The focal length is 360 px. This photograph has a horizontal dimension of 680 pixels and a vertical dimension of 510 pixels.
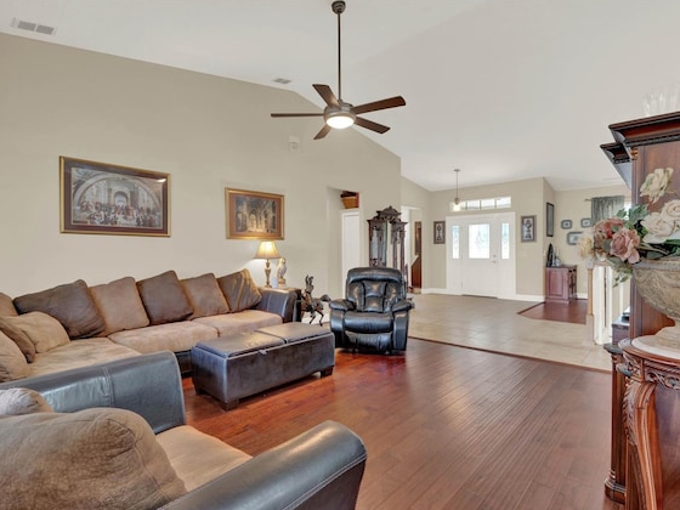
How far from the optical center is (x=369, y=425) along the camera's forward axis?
2403mm

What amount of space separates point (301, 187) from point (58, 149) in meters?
2.93

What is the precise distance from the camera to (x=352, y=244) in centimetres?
683

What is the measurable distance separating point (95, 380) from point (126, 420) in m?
1.04

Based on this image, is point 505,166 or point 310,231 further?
point 505,166

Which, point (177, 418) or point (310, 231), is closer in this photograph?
point (177, 418)

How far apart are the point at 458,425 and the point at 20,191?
13.4 feet

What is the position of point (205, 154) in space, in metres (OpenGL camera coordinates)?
(-1.66, 1.24, -4.41)

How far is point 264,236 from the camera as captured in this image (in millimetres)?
4997

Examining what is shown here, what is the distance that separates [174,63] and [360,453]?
14.7 ft

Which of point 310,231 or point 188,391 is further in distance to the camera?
point 310,231

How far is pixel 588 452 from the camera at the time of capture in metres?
2.07

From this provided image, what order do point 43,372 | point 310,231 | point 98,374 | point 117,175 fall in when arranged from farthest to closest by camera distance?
point 310,231, point 117,175, point 43,372, point 98,374

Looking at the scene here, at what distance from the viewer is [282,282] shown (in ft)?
16.1

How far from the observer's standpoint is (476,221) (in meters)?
9.07

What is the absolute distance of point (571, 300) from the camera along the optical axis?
8032 millimetres

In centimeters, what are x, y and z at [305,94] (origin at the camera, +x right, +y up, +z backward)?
(-51, 239, -530)

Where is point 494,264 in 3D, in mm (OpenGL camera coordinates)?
(3798, -223, -8770)

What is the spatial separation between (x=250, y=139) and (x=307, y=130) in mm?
1015

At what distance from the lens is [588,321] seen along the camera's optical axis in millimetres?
4514

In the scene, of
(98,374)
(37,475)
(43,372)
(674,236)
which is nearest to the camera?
(37,475)

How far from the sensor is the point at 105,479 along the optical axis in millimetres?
627

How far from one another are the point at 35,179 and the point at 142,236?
1.02 meters
